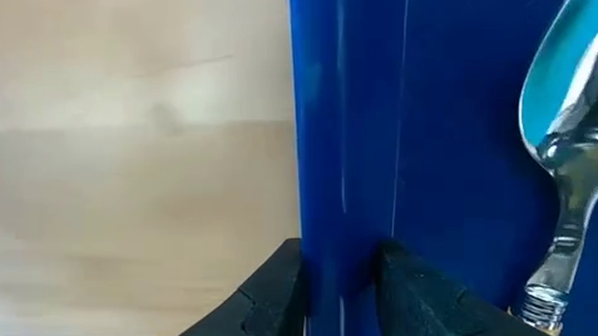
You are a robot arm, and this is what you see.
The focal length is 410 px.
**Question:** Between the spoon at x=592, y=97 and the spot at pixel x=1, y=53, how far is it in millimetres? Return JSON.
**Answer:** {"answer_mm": 147}

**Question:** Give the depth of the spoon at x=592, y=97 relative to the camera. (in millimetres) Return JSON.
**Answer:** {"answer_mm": 79}

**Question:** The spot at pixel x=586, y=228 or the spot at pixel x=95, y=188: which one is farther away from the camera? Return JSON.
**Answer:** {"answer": "spot at pixel x=95, y=188"}

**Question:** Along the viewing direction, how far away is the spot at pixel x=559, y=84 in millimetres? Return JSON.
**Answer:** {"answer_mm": 81}

